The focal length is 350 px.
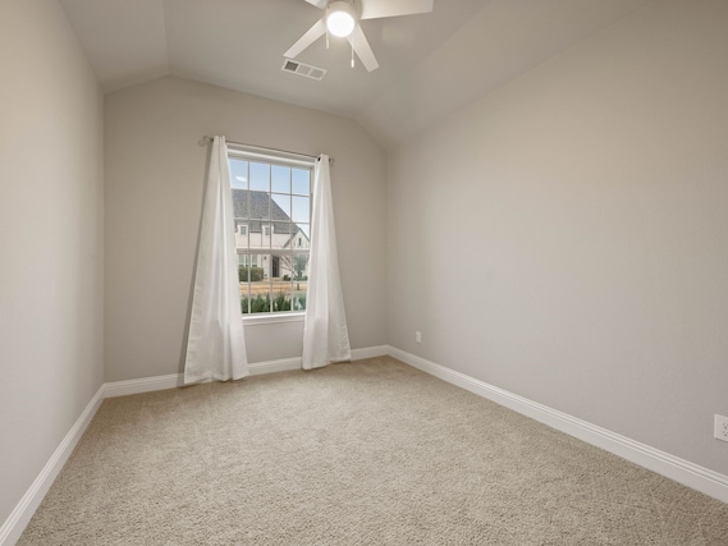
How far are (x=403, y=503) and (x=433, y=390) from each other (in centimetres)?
152

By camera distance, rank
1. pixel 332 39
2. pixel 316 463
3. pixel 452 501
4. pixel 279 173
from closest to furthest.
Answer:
pixel 452 501 → pixel 316 463 → pixel 332 39 → pixel 279 173

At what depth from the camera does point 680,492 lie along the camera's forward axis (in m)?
1.72

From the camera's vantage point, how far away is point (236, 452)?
2091mm

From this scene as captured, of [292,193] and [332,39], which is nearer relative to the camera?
[332,39]

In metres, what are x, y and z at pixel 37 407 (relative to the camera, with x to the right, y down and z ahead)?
(-1.55, 0.64, 1.64)

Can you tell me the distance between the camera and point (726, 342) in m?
1.67

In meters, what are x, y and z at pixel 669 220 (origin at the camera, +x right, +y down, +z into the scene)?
(1.63, -0.28, 1.86)

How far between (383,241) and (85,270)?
9.39ft

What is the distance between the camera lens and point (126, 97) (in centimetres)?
295

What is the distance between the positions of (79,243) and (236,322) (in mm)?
1361

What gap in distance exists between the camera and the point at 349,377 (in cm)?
344

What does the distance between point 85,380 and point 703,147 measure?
3.91 m

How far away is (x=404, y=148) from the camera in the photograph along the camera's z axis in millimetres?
3930

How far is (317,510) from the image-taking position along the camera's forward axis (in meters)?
1.58

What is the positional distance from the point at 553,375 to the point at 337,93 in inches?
123

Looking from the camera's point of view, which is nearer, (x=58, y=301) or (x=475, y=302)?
(x=58, y=301)

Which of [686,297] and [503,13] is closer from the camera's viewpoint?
[686,297]

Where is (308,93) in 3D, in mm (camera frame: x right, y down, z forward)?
(-545, -1774, 3432)

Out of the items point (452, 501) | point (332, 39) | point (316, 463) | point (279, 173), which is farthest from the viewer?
point (279, 173)

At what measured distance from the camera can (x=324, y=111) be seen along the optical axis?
3.83 meters

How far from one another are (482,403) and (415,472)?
116cm

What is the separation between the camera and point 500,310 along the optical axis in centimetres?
282
